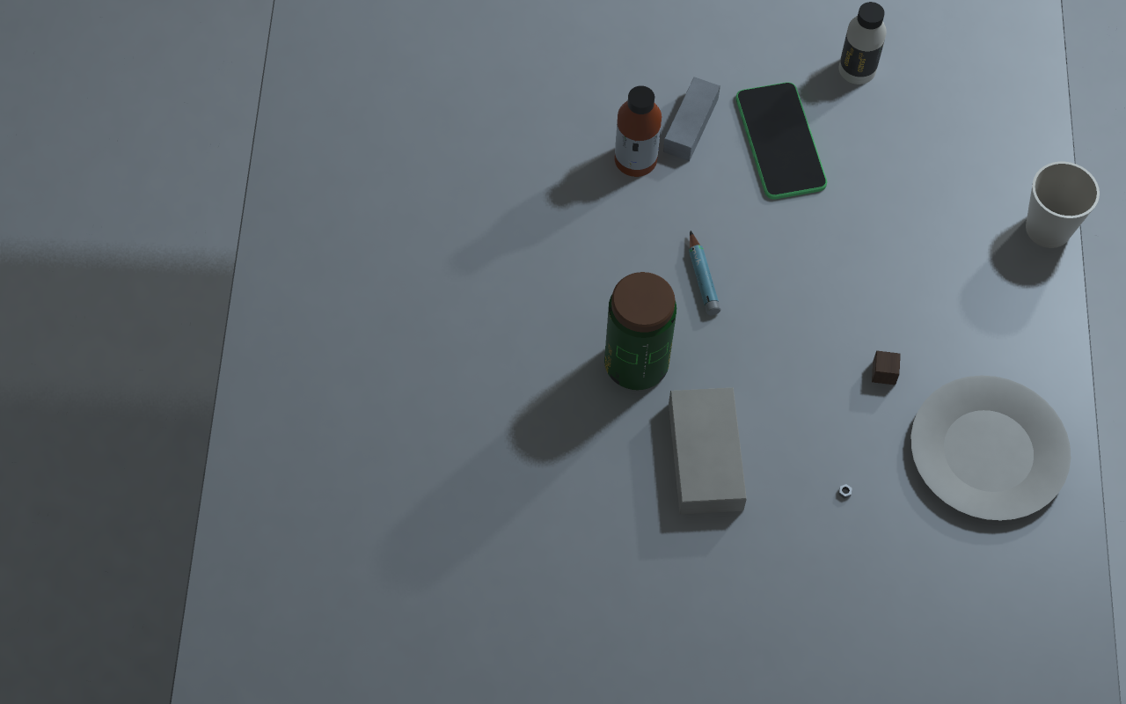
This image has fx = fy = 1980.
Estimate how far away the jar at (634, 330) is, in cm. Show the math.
Actual size ≈ 7.0 cm
Edges: (607, 328), (673, 333)
Apparent size = √((673 − 607)² + (333 − 328)²) = 66 px
Depth = focal length × actual size / apparent size = 1980 × 7.0 / 66 = 210.0 cm
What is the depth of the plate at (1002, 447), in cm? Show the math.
Actual size ≈ 17.3 cm
Edges: (911, 447), (1070, 447)
Apparent size = 1070 − 911 = 159 px
Depth = focal length × actual size / apparent size = 1980 × 17.3 / 159 = 215.4 cm
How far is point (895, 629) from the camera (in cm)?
206.8
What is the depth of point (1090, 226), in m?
3.27
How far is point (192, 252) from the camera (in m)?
3.22
